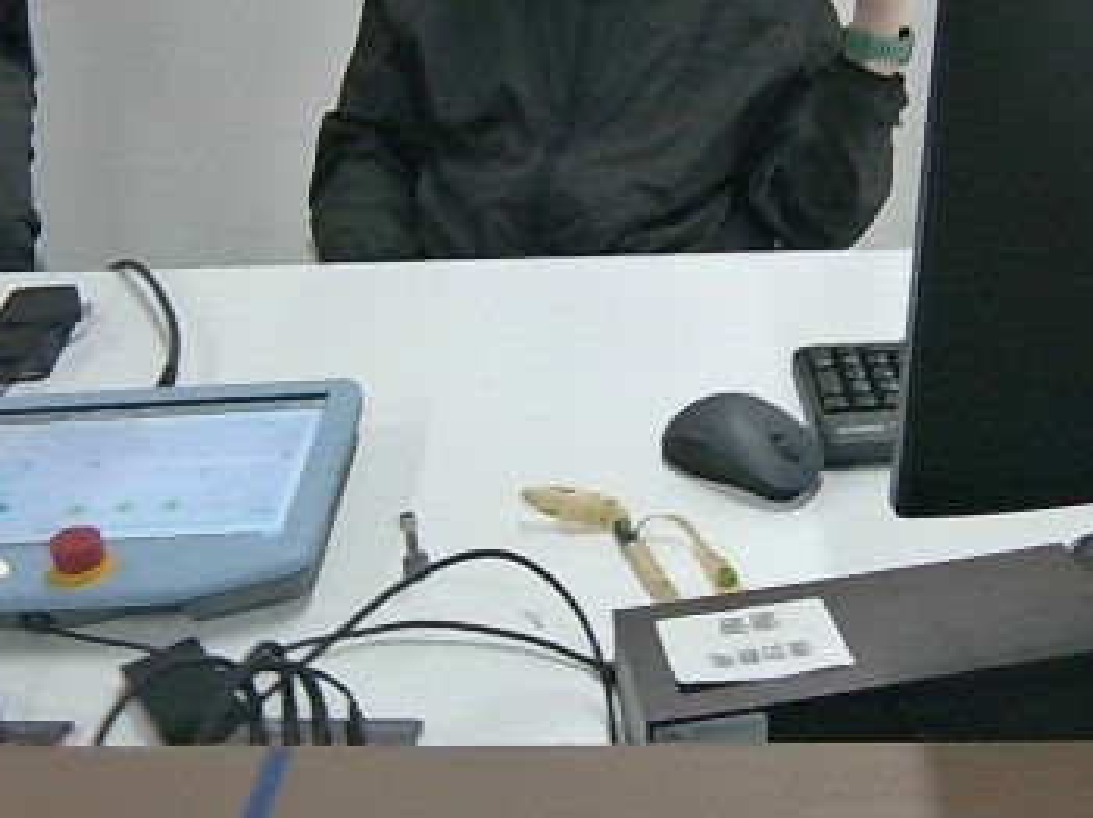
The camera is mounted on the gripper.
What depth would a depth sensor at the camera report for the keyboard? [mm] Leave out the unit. 964
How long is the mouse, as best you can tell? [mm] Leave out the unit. 95
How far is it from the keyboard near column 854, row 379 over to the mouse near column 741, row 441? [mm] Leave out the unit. 119
